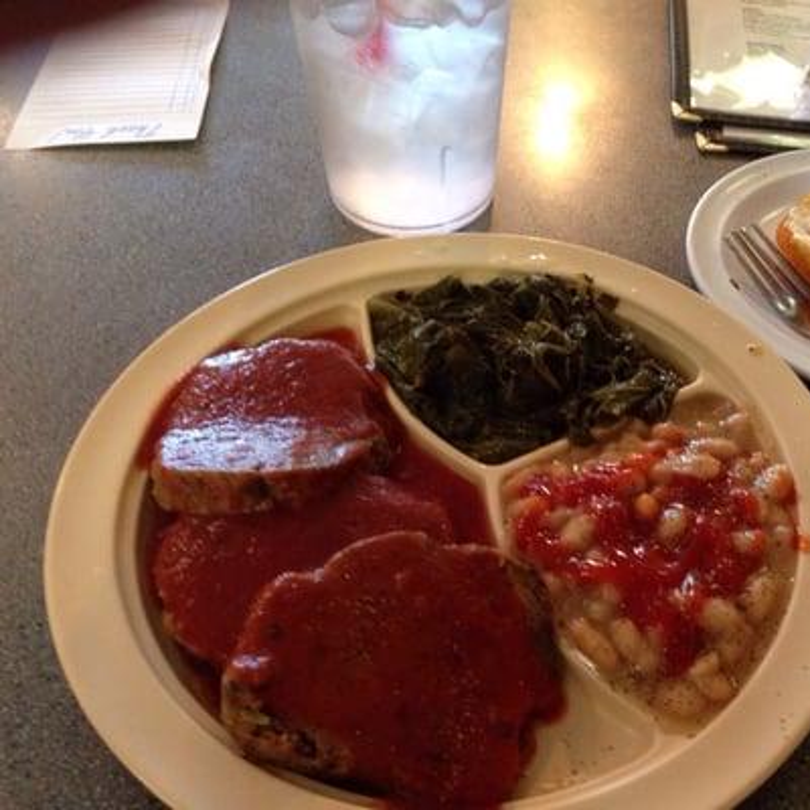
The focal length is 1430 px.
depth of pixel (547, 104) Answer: 0.642 meters
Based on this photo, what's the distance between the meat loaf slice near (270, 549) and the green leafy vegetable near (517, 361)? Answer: 0.111 meters
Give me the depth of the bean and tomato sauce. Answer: 0.437 meters
